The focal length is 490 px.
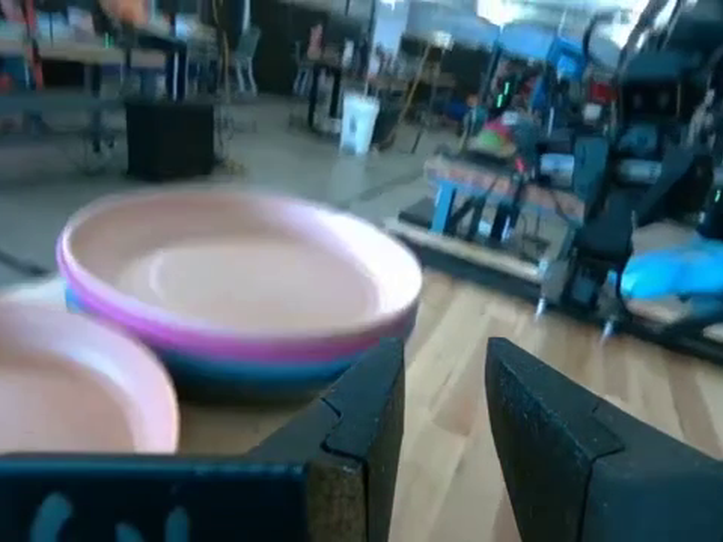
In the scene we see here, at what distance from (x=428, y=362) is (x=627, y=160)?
310 mm

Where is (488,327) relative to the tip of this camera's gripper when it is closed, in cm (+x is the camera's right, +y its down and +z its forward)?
(16.3, 6.1, 57.7)

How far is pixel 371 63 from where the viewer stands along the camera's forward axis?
524.9cm

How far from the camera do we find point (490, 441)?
0.464 m

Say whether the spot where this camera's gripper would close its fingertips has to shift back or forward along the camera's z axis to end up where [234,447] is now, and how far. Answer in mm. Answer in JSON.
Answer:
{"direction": "forward", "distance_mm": 110}

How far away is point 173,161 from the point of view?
11.983 ft

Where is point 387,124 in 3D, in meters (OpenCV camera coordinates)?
(0.307, -1.645, 5.475)

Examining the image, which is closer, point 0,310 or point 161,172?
point 0,310

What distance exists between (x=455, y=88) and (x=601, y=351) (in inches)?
192.19

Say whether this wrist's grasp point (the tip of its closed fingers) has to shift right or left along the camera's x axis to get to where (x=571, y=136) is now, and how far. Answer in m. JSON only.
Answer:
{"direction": "right", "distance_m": 0.164}

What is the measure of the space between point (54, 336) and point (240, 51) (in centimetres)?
536.8

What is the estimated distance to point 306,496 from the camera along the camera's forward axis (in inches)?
1.37

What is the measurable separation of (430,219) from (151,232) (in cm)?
210.1

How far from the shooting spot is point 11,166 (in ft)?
11.455

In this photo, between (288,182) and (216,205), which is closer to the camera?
(216,205)

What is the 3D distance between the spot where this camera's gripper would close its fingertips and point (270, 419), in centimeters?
15.0

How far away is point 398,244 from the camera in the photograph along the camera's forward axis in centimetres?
33.8

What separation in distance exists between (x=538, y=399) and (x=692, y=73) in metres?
0.385

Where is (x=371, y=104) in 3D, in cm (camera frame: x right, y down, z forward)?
(12.1, -184.3, 542.4)

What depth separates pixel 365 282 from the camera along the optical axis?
330mm

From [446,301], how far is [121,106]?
12.140 ft

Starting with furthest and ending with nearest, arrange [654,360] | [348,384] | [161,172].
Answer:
[161,172] → [654,360] → [348,384]

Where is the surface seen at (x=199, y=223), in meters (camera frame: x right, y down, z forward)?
(-0.112, -0.033, 0.354)

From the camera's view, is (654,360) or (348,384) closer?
(348,384)

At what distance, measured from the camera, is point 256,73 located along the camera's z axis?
5434 mm

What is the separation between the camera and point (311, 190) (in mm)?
4116

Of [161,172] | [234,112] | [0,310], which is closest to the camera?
[0,310]
